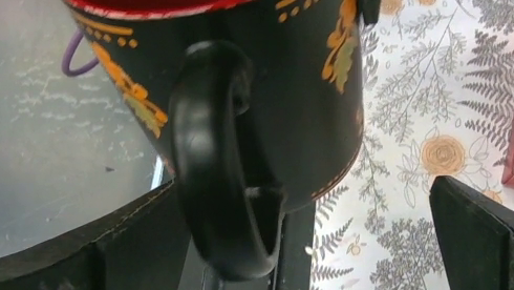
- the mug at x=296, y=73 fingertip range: 4 cm
